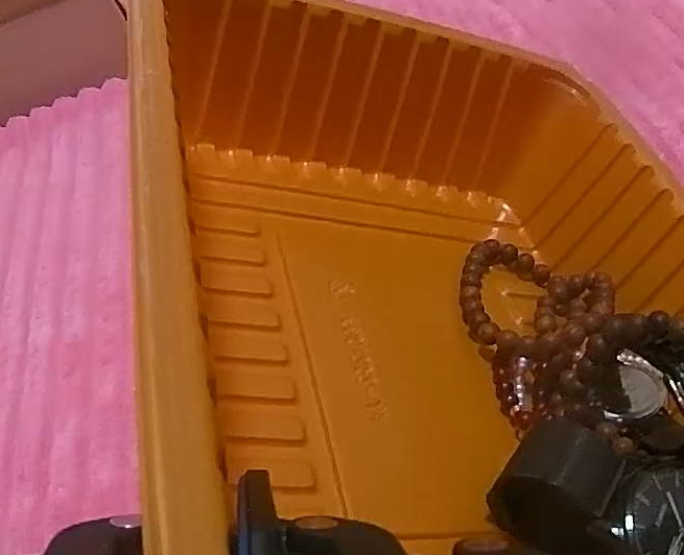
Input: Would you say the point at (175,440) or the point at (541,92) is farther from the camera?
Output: point at (541,92)
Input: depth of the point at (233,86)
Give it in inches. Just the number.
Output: 11.1
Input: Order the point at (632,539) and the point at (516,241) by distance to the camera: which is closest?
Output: point at (632,539)
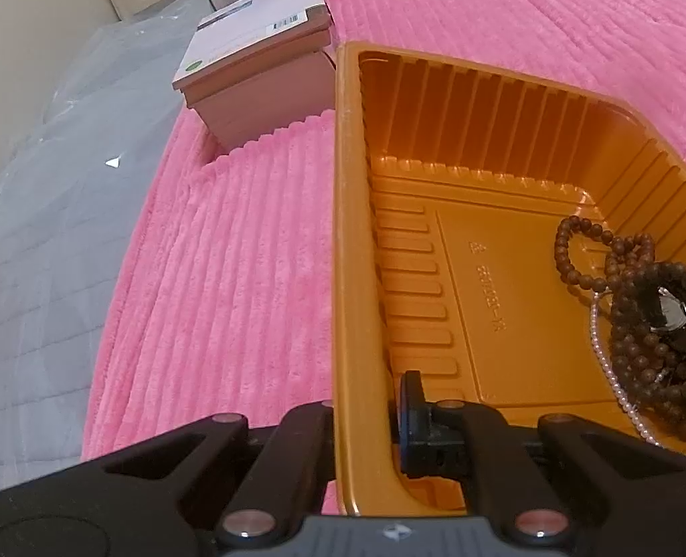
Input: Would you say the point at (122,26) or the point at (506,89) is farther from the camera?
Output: point at (122,26)
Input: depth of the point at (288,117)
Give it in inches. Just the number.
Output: 19.2
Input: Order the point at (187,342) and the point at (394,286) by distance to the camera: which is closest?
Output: point at (394,286)
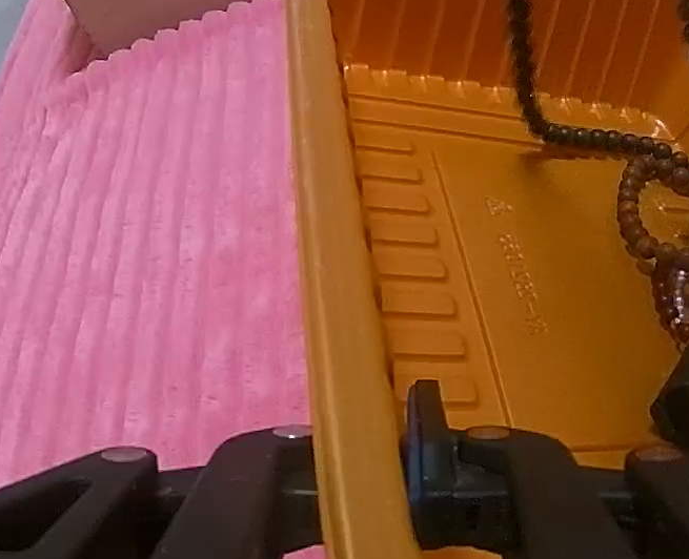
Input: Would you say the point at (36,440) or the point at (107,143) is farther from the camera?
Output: point at (107,143)
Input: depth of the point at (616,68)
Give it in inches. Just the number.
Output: 11.9
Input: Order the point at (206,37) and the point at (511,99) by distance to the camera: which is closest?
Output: point at (511,99)
